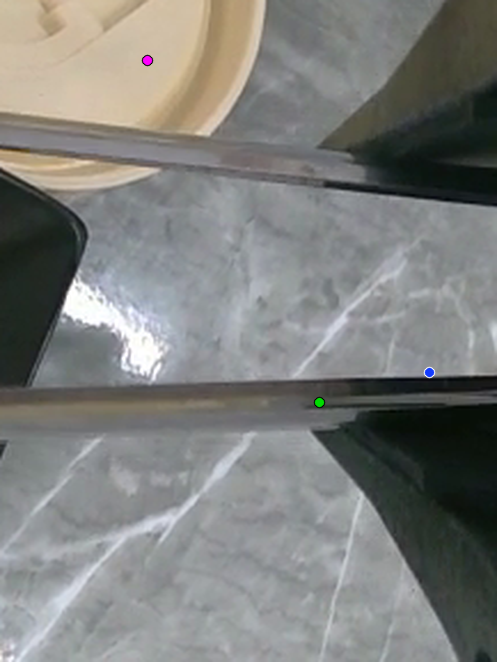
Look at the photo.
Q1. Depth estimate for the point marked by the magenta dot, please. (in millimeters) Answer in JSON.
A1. {"value_mm": 211}

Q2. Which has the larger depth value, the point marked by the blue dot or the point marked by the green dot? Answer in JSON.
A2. {"value": "point marked by the blue dot"}

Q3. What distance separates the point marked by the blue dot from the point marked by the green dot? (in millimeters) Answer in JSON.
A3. {"value_mm": 146}

